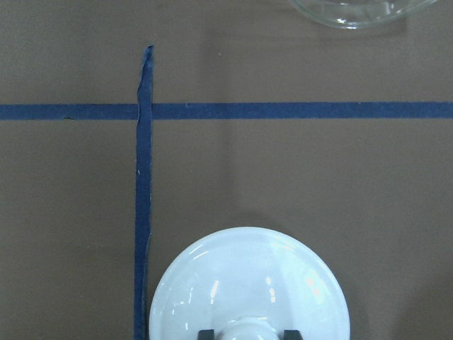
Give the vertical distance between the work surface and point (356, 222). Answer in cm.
roughly 0.0 cm
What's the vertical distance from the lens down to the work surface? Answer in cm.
roughly 19.3 cm
